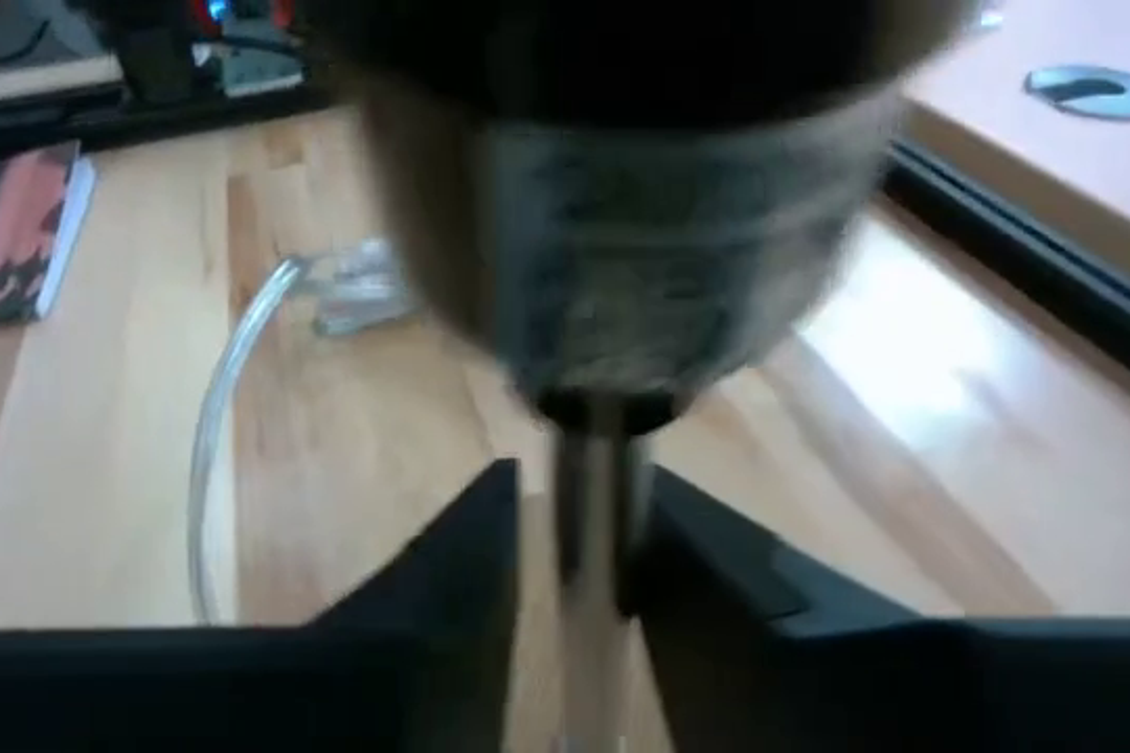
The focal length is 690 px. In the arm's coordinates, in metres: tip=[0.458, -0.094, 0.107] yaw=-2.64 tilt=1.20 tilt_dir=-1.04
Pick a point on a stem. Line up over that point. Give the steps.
Stem: pixel (589, 503)
Where the gripper would land: (591, 737)
Offset right in the image ≈ -0.002 m
Offset up in the image ≈ -0.016 m, after correcting for the viewing angle (in raw pixels, the point is above the landing spot)
Image right, in the arm's axes = (cos(yaw), sin(yaw)) = (cos(-2.64), sin(-2.64)) = (-0.877, -0.481)
Image up, in the arm's axes = (-sin(yaw), cos(yaw)) = (0.481, -0.877)
Move = offset right * image right + offset up * image up = -0.002 * (-0.877, -0.481) + (-0.016) * (0.481, -0.877) = (-0.006, 0.015) m
Target = tip + move = (0.458, -0.094) + (-0.006, 0.015) = (0.452, -0.079) m
Length of the move = sqrt((-0.006)^2 + 0.015^2) = 0.016 m
Lined up already (within 0.02 m)? 0.016 < 0.02, so yes
